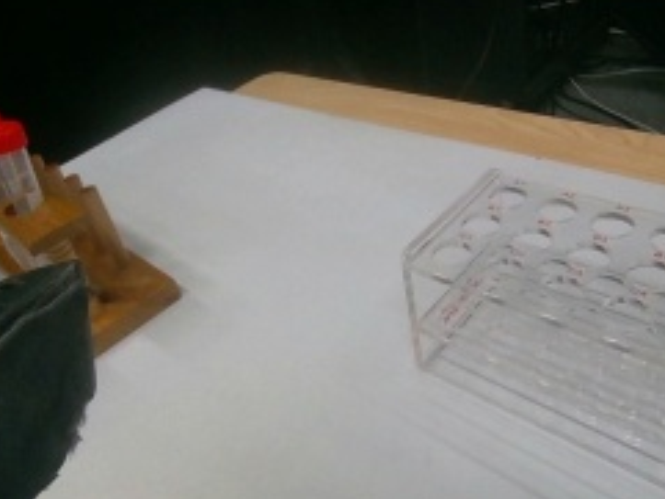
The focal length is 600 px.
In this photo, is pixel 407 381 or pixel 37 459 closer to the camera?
pixel 37 459

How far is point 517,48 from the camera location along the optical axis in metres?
1.554

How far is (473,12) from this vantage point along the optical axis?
1.486m

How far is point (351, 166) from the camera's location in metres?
0.472

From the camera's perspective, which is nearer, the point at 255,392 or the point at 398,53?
the point at 255,392

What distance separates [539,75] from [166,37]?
3.428ft

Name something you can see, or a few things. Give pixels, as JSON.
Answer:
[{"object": "clear rack", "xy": [624, 321]}]

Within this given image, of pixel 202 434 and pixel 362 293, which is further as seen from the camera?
pixel 362 293

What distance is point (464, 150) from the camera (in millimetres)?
459

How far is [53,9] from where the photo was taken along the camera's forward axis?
43.01 inches

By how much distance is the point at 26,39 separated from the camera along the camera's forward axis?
1.063m

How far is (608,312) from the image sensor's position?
21.8 cm

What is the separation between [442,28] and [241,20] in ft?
1.678

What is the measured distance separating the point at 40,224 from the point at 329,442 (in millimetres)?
187

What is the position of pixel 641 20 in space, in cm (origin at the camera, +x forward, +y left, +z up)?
(173.6, -89.1, 66.1)

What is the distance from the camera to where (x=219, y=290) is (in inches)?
14.93

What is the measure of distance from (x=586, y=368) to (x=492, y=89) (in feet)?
4.820

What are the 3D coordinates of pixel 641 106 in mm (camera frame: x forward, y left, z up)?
(1695, -869, 404)
